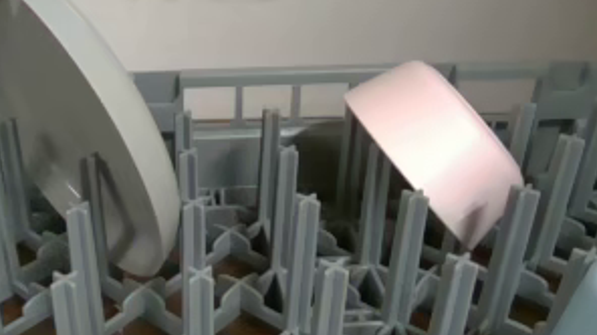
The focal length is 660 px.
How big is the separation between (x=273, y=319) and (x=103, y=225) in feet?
0.360

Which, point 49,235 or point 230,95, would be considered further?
point 230,95

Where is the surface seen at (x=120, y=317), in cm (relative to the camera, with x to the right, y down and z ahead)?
(-9.4, 8.0, 33.4)

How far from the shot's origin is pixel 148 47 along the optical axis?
0.586 metres

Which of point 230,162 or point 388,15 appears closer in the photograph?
point 230,162

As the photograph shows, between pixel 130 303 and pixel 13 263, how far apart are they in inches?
3.12

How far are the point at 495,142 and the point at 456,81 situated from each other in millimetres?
130

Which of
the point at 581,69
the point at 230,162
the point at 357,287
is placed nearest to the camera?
the point at 357,287

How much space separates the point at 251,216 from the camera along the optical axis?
0.446m

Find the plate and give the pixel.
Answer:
(57,91)

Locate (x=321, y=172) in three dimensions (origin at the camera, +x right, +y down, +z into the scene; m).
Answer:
(0.015, 0.004, 0.480)

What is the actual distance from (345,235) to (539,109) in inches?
7.01

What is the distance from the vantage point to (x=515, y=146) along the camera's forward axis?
1.617 ft

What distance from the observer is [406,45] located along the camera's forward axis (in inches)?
25.02

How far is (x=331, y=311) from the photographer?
0.275 meters

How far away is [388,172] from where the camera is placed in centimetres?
38.5

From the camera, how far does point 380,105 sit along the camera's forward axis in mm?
376

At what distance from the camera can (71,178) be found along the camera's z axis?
41.3 centimetres
